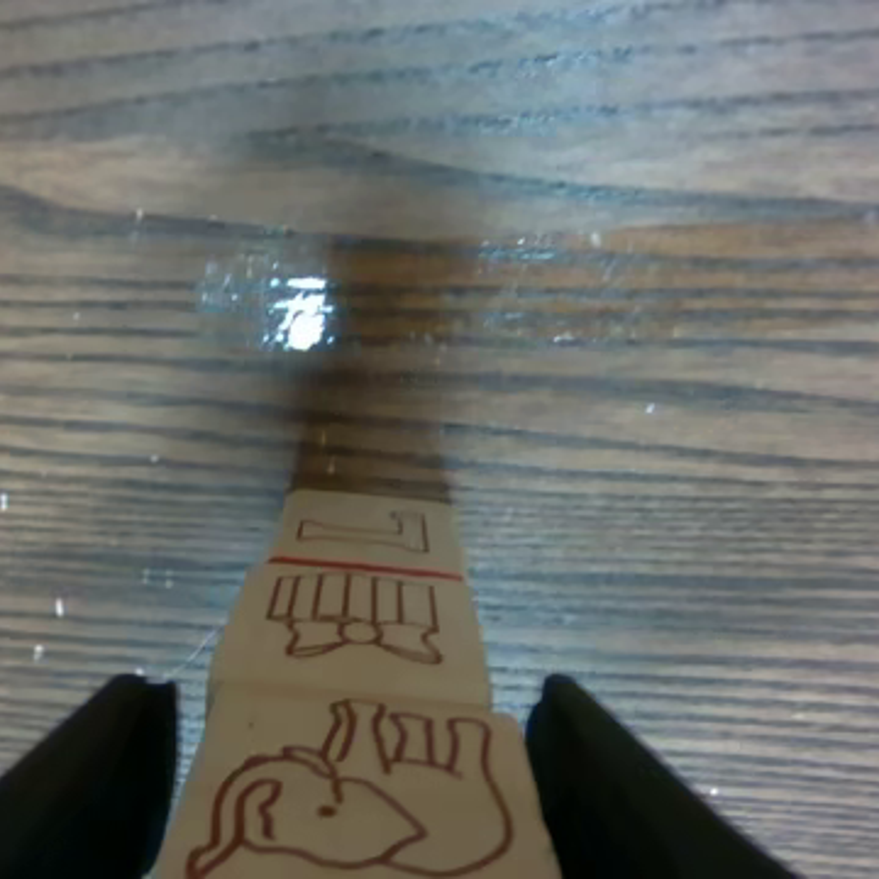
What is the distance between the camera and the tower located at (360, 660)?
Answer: 3.4 in
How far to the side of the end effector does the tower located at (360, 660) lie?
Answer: right 0.2 in
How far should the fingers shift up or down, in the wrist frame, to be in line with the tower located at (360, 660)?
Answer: up 0.5 in
